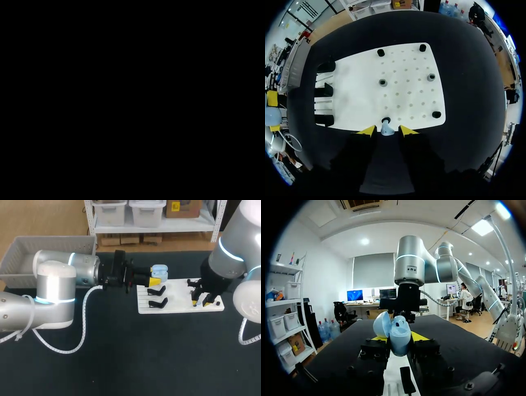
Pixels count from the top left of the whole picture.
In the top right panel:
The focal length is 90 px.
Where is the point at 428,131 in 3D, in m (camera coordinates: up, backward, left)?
(-0.062, -0.127, -0.064)

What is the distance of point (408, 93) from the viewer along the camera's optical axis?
13.5 centimetres

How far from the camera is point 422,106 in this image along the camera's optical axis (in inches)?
5.07

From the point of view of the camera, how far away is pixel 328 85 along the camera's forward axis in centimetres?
13.3

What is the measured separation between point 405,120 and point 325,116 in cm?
15.0

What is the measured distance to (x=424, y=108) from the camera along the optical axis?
0.13 m

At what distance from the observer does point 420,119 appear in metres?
0.13

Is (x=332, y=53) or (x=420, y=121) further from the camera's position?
(x=332, y=53)

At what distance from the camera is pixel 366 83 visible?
0.15m

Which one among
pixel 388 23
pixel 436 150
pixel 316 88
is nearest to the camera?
pixel 436 150

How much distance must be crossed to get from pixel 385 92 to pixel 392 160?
0.13 meters

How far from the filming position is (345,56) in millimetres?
175

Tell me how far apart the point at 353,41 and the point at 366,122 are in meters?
0.20

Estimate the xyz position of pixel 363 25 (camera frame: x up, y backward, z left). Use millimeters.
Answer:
(207, -186, 82)

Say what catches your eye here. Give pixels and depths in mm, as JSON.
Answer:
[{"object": "light blue earbud", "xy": [386, 131], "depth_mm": 101}]

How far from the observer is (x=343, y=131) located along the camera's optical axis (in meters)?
0.15

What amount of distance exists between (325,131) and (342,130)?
0.07m

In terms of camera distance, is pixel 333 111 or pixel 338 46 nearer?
pixel 333 111
